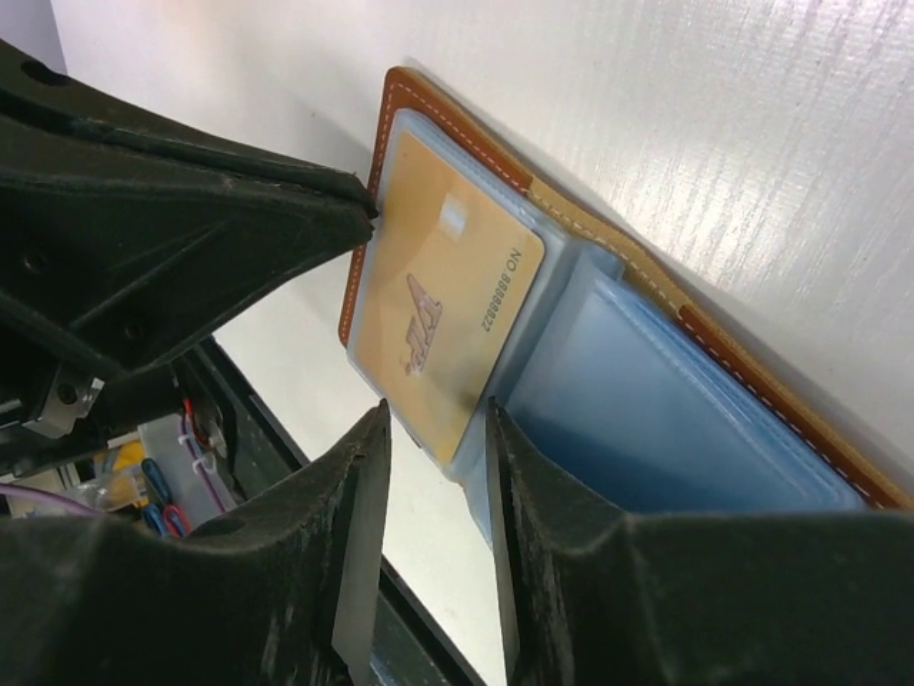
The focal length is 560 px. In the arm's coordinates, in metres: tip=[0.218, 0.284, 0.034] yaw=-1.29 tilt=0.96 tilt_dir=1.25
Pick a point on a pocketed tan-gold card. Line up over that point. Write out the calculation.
Pocketed tan-gold card: pixel (452, 265)
Going straight down, the gripper lands at: (468, 407)
Error right in the image ~ -0.005 m
Error up in the image ~ 0.039 m
Image right, in the arm's axes = (cos(yaw), sin(yaw)) = (cos(-1.29), sin(-1.29)) = (0.277, -0.961)
Image up, in the arm's axes = (-sin(yaw), cos(yaw)) = (0.961, 0.277)
Move = error right * image right + error up * image up = -0.005 * (0.277, -0.961) + 0.039 * (0.961, 0.277) = (0.036, 0.016) m
Target = tip + move = (0.218, 0.284) + (0.036, 0.016) = (0.254, 0.300) m
Distance to move = sqrt(0.036**2 + 0.016**2) = 0.039 m
Lined up to begin with (within 0.02 m)? 0.039 >= 0.02, so no
